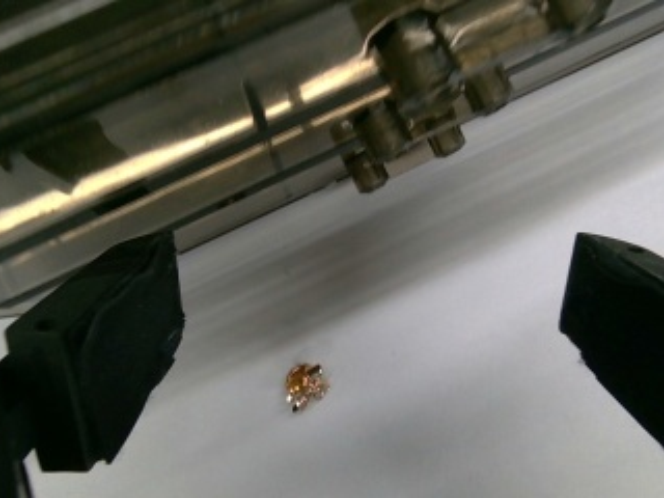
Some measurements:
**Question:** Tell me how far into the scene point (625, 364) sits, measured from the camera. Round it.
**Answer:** approx. 0.08 meters

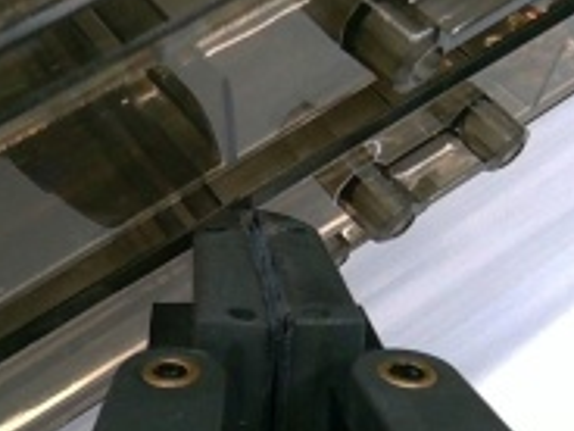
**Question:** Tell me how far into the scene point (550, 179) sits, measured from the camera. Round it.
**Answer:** approx. 0.19 meters

